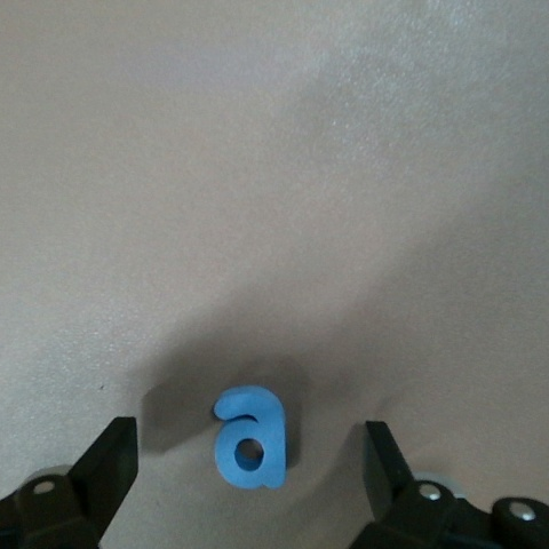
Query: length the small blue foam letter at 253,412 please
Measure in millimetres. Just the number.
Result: 34
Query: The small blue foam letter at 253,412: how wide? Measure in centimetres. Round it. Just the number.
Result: 2
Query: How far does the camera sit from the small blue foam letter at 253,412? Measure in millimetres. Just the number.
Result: 146
